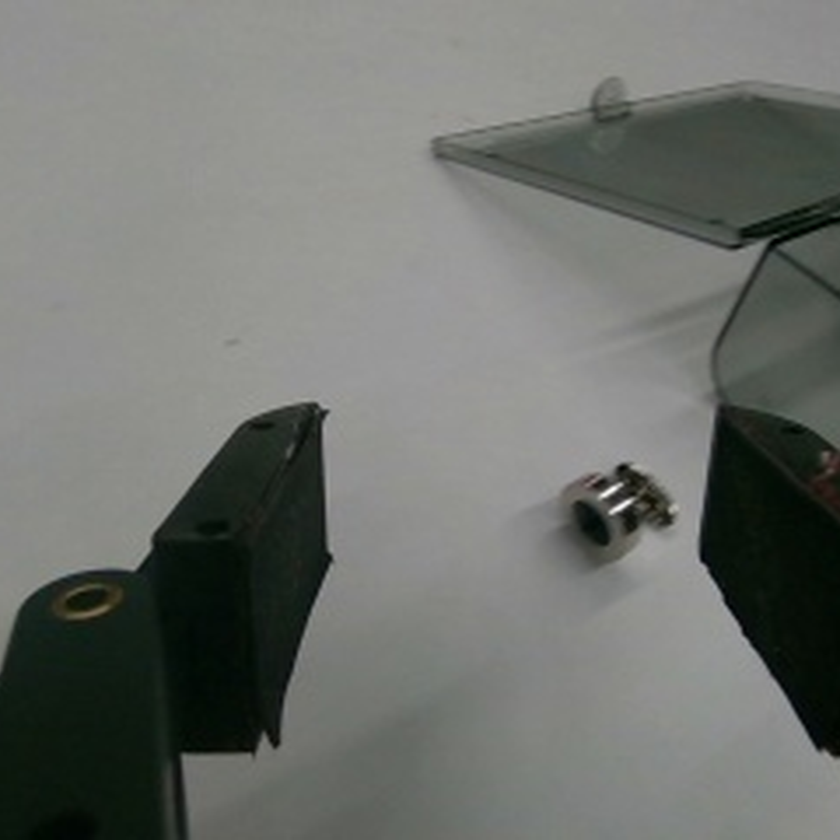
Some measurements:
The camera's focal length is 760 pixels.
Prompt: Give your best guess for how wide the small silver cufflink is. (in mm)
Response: 20 millimetres

